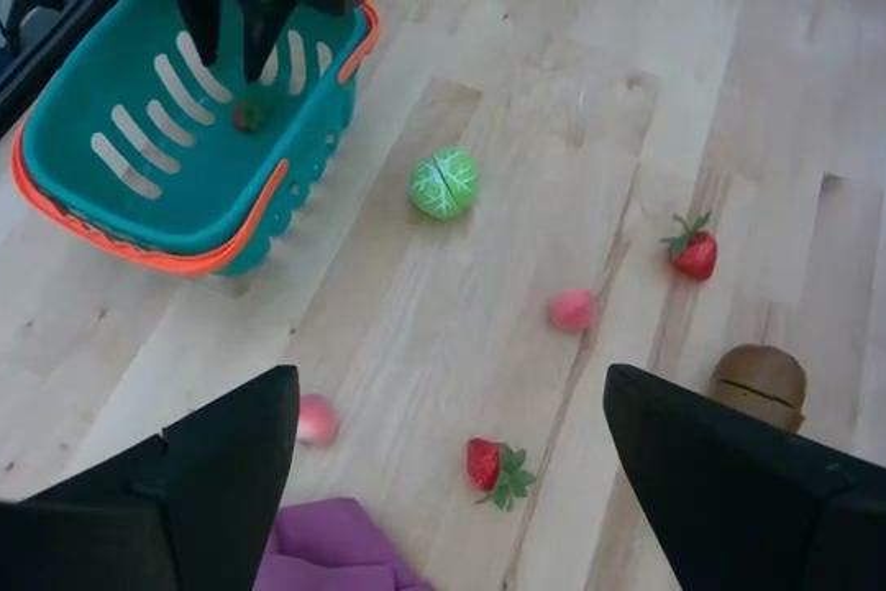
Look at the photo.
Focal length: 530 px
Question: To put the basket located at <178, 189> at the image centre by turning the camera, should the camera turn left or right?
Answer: Left

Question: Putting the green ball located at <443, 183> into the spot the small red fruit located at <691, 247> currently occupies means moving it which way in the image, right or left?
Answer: Right

